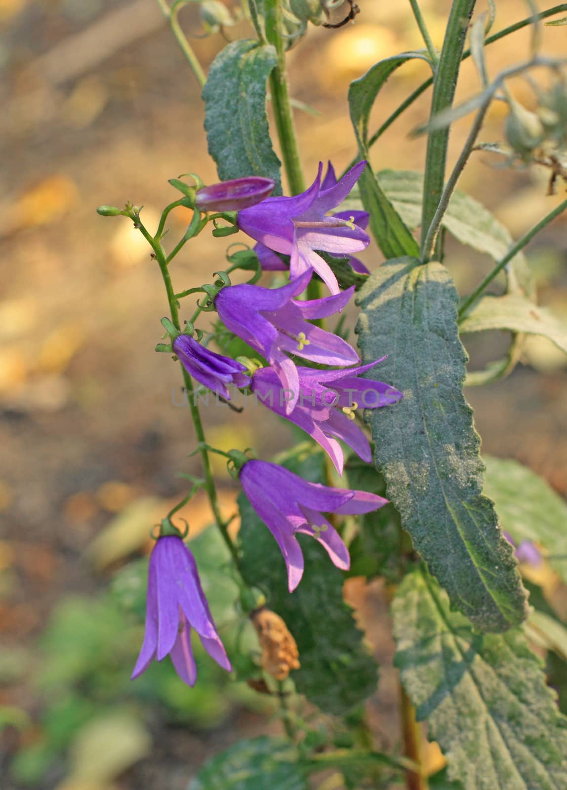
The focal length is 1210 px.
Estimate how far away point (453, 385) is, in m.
0.218
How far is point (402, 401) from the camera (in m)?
0.220
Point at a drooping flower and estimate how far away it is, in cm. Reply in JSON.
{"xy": [176, 612], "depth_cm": 24.0}
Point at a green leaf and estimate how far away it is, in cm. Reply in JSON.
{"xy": [435, 442], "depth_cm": 21.7}
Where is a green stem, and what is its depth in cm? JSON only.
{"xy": [191, 397], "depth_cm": 23.7}
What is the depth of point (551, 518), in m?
0.293
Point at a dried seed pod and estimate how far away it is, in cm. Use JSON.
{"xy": [275, 644], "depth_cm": 25.5}
